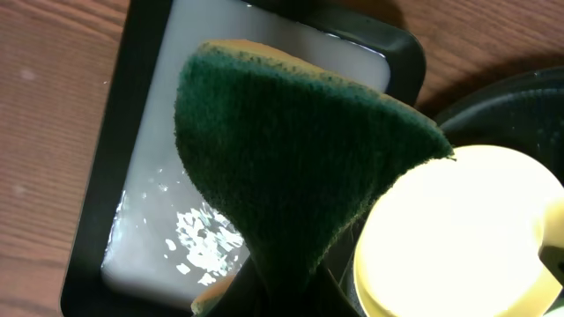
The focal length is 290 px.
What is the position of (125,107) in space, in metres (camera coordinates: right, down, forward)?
(-0.112, -0.036, 0.202)

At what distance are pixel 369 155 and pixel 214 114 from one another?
3.6cm

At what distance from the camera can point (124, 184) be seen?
22.6 cm

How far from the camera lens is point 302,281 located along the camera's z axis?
71 millimetres

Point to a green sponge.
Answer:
(300,158)

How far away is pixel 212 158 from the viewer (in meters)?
0.065

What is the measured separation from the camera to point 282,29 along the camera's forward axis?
0.692ft

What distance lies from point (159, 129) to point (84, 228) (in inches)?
3.48

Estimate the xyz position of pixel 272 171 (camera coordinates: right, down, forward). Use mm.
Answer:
(-2, 3, 64)

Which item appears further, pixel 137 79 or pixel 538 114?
pixel 538 114

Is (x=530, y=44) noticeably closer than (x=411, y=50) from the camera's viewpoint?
No

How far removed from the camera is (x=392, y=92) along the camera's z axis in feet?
0.721

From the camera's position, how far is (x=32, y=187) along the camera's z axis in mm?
225

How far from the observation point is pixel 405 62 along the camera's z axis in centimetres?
20.3

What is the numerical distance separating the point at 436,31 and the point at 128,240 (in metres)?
0.297

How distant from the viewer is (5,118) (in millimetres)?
214

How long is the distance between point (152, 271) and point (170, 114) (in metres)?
0.133

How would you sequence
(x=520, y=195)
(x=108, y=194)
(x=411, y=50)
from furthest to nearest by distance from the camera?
(x=520, y=195), (x=108, y=194), (x=411, y=50)

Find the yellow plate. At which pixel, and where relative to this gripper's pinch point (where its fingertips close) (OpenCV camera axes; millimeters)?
[458,238], offset (153, 35, 152)
